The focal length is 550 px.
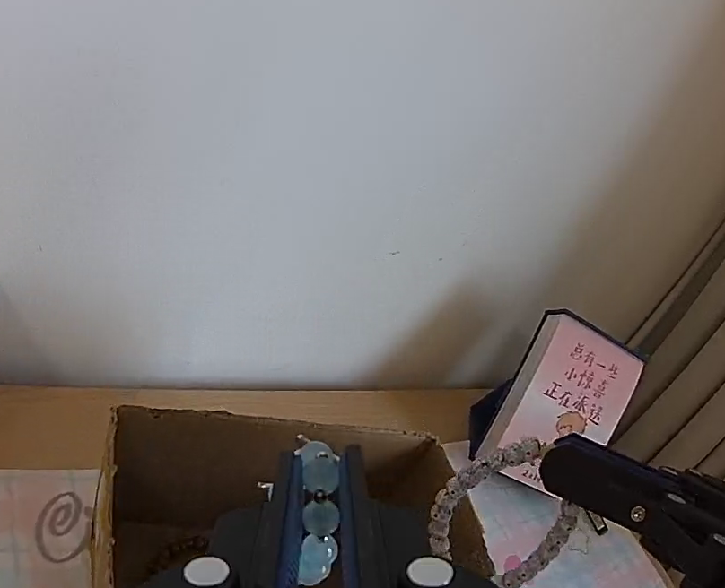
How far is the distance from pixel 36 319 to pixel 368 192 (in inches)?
9.89

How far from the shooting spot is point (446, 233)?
45.0 cm

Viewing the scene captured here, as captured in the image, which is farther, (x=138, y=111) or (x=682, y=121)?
(x=682, y=121)

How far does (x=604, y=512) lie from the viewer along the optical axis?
160 millimetres

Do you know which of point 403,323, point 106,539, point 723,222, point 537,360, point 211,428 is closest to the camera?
point 106,539

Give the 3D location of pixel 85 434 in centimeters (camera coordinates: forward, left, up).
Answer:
(33.2, 18.7, -9.3)

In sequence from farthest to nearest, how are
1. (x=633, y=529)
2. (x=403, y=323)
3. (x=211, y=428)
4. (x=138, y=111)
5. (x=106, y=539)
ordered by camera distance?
(x=403, y=323)
(x=138, y=111)
(x=211, y=428)
(x=106, y=539)
(x=633, y=529)

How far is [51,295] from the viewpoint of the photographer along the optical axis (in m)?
0.33

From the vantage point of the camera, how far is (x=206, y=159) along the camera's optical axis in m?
0.32

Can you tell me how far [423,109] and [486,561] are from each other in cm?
28.6

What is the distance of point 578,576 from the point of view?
414 mm

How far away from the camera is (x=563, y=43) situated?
1.230ft

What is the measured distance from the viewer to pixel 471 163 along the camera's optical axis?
1.361ft

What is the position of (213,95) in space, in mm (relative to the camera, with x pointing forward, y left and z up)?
(299, 85, 117)

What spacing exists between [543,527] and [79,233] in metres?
0.44

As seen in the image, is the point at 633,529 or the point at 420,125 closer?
the point at 633,529

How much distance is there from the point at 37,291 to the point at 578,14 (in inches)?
17.27

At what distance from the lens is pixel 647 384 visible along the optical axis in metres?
0.64

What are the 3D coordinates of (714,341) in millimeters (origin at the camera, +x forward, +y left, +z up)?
(551, -415, -48)

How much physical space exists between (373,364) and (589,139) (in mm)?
289

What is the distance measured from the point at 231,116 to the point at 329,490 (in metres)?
0.26

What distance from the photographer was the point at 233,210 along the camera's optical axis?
13.93 inches

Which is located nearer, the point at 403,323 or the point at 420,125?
the point at 420,125
